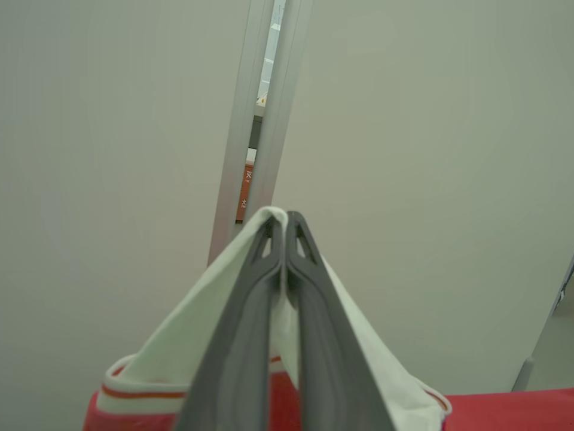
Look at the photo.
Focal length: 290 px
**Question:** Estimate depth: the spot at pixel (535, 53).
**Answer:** 57.8cm

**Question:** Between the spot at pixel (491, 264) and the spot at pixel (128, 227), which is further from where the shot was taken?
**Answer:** The spot at pixel (491, 264)

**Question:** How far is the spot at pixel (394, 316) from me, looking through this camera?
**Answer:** 62.1cm

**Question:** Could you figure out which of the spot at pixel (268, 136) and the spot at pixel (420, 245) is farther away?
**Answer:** The spot at pixel (420, 245)

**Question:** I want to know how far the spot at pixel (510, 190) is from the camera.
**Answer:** 65.4cm

